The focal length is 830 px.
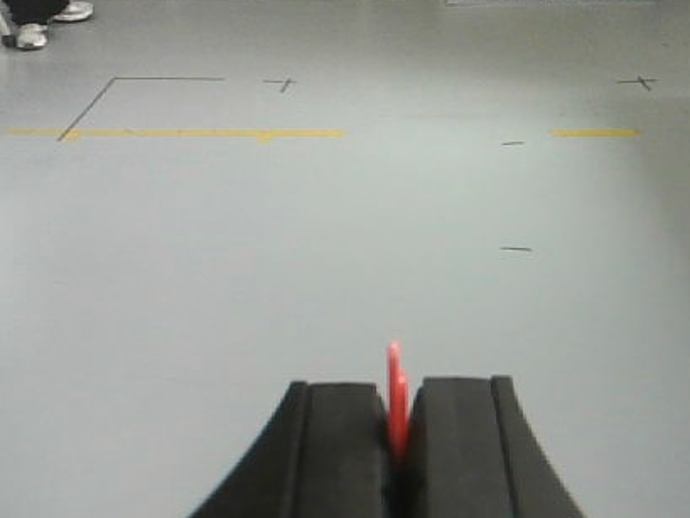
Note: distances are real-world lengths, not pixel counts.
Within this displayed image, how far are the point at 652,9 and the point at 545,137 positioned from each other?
4.703ft

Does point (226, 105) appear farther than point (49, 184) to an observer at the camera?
Yes

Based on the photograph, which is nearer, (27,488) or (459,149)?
(27,488)

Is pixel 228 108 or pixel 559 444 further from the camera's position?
pixel 228 108

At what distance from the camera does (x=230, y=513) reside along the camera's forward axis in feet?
0.293

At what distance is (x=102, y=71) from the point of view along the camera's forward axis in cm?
314.0

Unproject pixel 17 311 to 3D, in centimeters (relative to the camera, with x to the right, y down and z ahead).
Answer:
(-71.7, 11.3, 189.9)

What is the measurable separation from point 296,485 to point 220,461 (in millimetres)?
1444

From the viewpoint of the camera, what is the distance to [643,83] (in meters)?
2.855

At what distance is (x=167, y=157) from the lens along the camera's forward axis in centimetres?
250.6

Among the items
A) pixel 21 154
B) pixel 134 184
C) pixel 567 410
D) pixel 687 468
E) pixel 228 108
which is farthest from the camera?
pixel 228 108

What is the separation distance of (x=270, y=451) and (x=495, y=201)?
2154 millimetres

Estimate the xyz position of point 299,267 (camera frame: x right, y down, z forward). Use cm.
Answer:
(-10.8, 2.0, 199.0)

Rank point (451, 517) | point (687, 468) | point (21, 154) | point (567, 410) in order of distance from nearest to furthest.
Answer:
1. point (451, 517)
2. point (687, 468)
3. point (567, 410)
4. point (21, 154)

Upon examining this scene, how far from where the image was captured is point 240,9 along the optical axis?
3723mm

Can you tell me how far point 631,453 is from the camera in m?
1.458

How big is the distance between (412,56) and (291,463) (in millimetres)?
3181

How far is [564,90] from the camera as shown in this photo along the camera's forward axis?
2.836 metres

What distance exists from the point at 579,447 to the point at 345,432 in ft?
4.800

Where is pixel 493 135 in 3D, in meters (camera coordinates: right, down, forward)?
(0.462, -0.384, 2.555)

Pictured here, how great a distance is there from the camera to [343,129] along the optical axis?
2633mm

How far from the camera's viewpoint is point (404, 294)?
1.878 m

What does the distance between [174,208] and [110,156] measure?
0.409 m
